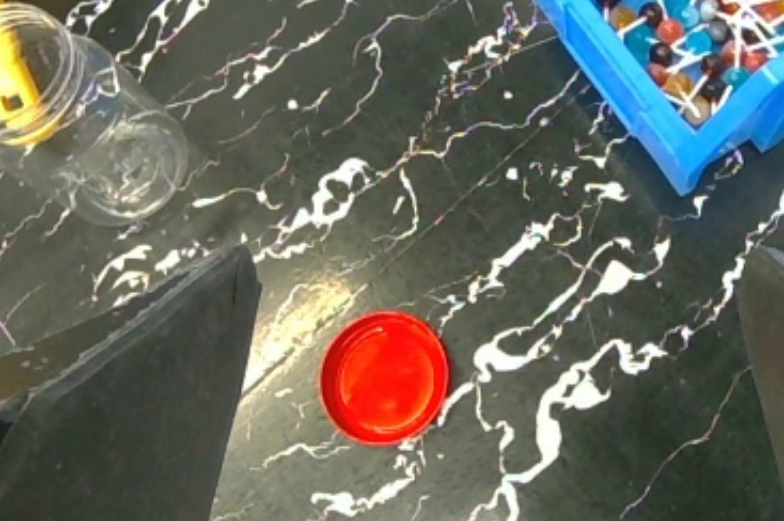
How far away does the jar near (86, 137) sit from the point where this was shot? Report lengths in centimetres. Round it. Approximately 38 centimetres.
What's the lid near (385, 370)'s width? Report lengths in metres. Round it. Approximately 0.06 metres.
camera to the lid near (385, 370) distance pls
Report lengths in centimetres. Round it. Approximately 42 centimetres.
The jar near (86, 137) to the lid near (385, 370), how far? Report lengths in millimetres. Approximately 181 millimetres.
